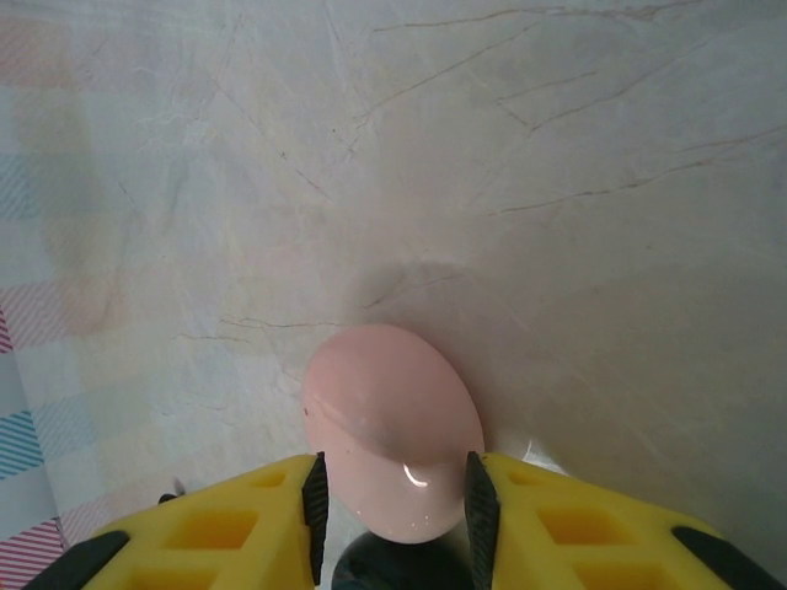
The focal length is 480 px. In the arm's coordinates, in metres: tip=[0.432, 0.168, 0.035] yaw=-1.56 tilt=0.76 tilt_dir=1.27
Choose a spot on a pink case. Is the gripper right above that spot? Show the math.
Pink case: at (394, 429)
Where the gripper would land: (400, 475)
Error right in the picture ≈ -0.003 m
Error up in the picture ≈ 0.009 m
Picture right, in the arm's axes = (cos(yaw), sin(yaw)) = (cos(-1.56), sin(-1.56)) = (0.011, -1.000)
Picture up, in the arm's axes = (-sin(yaw), cos(yaw)) = (1.000, 0.011)
Move = error right × picture right + error up × picture up = -0.003 × (0.011, -1.000) + 0.009 × (1.000, 0.011) = (0.009, 0.003) m
Target = tip + move = (0.432, 0.168) + (0.009, 0.003) = (0.441, 0.171) m
Distance to move = √(0.009² + 0.003²) = 0.009 m
Lined up (within 0.02 m)? 0.009 < 0.02, so yes
